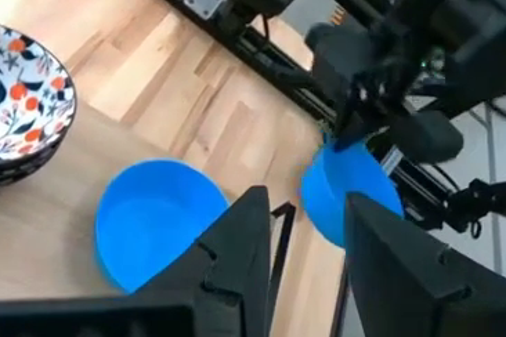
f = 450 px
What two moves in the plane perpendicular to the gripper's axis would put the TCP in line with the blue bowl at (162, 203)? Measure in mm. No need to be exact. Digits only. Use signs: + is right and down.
(-112, 147)

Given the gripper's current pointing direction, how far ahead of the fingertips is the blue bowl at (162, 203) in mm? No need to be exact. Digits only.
267

